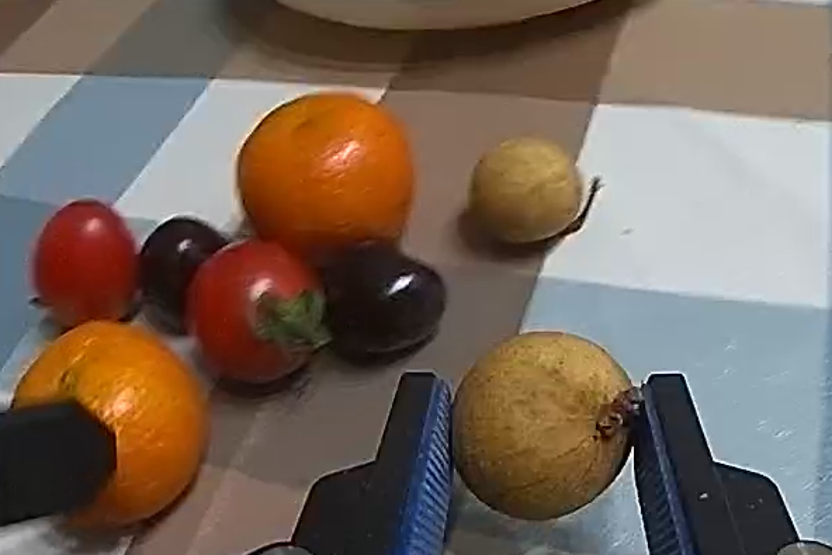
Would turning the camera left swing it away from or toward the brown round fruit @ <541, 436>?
Away from.
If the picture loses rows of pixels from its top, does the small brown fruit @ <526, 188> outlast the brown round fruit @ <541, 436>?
No.
